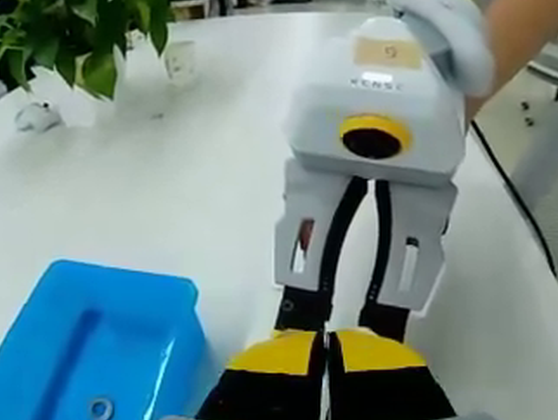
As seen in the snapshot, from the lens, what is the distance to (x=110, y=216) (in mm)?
364

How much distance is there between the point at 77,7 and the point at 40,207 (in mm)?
254

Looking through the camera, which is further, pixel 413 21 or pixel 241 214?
pixel 241 214

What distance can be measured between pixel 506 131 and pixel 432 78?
2395mm

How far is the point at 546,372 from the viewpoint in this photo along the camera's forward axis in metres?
0.181

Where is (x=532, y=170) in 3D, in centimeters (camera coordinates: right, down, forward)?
(26.9, -3.5, 32.0)

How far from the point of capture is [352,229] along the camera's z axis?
1.066 feet

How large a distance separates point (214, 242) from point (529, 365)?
273 millimetres

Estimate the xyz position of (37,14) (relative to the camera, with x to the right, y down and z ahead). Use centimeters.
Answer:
(-35.9, -25.9, 38.3)

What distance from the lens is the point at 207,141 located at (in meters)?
0.486

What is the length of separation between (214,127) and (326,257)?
0.392 m

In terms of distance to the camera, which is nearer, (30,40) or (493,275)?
(493,275)

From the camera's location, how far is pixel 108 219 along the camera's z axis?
0.358 metres

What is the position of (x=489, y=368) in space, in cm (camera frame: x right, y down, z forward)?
(13.4, 11.0, 19.6)

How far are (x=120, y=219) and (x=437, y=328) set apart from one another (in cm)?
31.2

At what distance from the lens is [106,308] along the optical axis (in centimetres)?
25.4

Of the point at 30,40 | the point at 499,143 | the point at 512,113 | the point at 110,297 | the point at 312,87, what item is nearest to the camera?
the point at 312,87

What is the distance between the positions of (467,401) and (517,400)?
0.115 feet

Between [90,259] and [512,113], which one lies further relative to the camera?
[512,113]

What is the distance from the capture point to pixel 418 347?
0.726 feet

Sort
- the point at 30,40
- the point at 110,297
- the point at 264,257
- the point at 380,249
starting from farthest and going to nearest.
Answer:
the point at 30,40 → the point at 264,257 → the point at 110,297 → the point at 380,249

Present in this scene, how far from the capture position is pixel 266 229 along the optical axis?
0.335 meters

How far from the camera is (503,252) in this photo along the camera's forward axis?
0.905 ft
